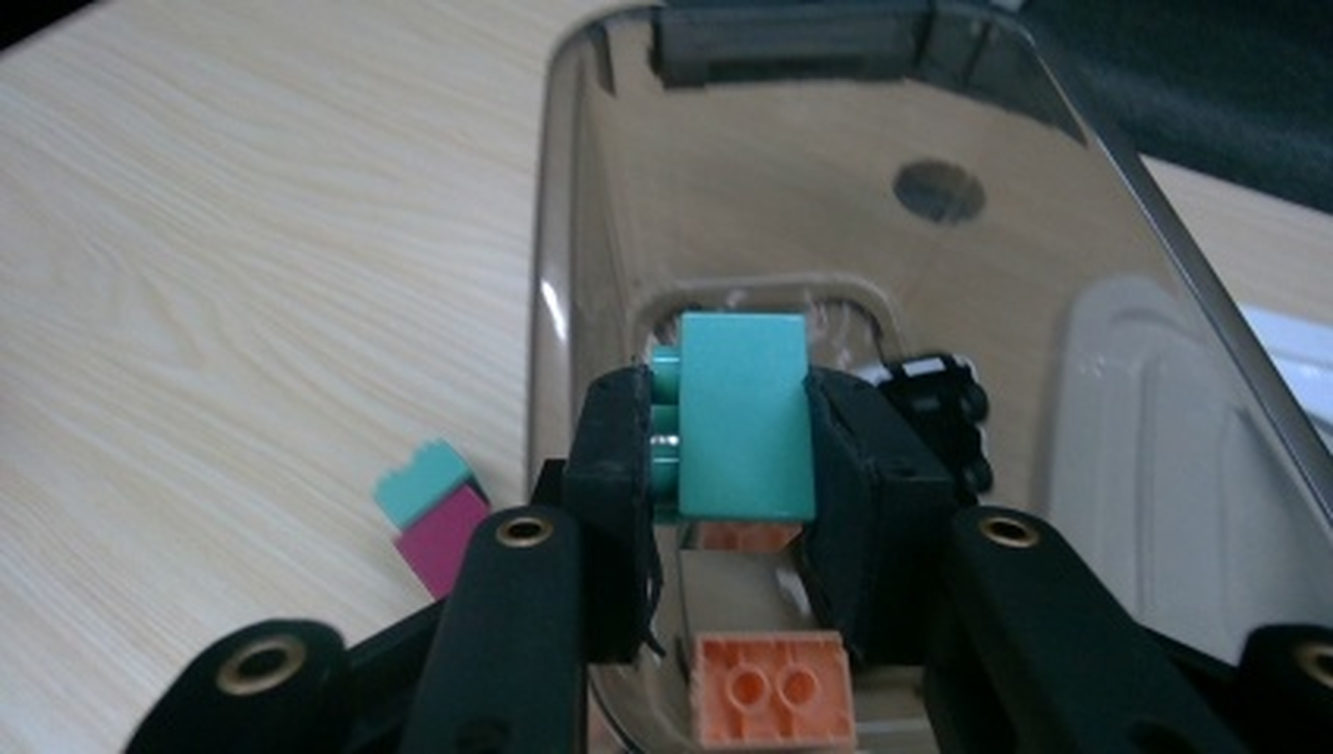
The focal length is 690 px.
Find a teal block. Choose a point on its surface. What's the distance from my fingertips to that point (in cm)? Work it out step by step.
Where the fingertips would meet: at (719, 416), depth ≈ 11.2 cm
Teal block: at (422, 482), depth ≈ 24.3 cm
Forward = object depth - fingertip depth = 24.3 - 11.2 = 13.1 cm
Right of the fingertips ≈ -9.5 cm
Down from the fingertips ≈ 3.1 cm
Distance = √(forward² + right² + down²) = √(13.1² + (-9.5)² + 3.1²) = 16.5 cm
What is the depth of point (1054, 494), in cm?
26.8
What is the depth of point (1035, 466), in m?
0.28
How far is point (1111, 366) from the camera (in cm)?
29.7
